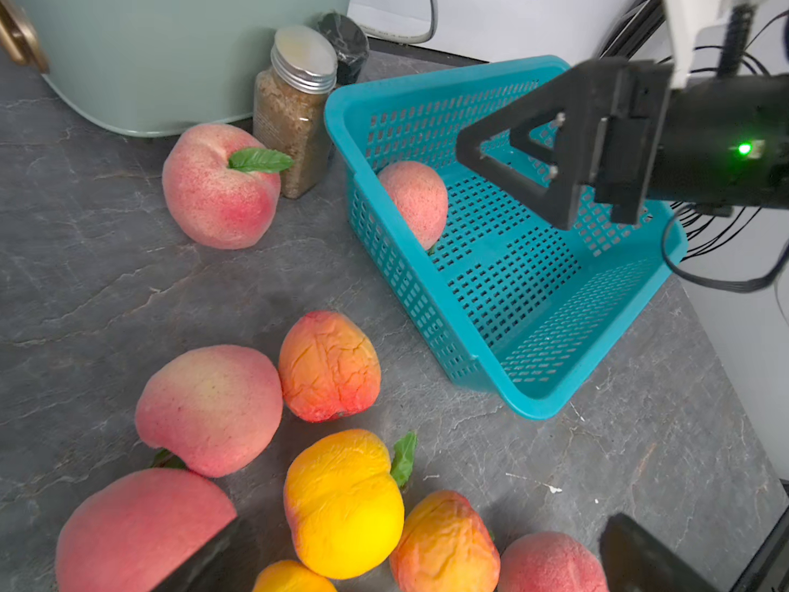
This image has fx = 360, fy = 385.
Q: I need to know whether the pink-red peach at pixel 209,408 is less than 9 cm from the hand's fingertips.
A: no
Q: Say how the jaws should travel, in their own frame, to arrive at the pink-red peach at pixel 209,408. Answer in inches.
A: left by 4.5 in, down by 1.4 in, forward by 3.6 in
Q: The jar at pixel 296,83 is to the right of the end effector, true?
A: no
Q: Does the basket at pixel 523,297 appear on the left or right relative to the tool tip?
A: right
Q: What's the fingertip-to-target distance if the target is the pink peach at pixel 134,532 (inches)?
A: 6.1 in
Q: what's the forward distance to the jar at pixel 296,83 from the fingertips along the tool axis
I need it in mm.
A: 223 mm
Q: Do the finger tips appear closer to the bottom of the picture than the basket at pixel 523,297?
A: yes
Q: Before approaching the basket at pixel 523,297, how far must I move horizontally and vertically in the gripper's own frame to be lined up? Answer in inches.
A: right by 4.4 in, down by 3.0 in
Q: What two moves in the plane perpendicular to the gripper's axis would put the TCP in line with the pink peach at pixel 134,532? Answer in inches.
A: left by 5.2 in, down by 2.5 in
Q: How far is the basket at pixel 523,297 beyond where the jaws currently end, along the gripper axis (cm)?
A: 32.5 cm
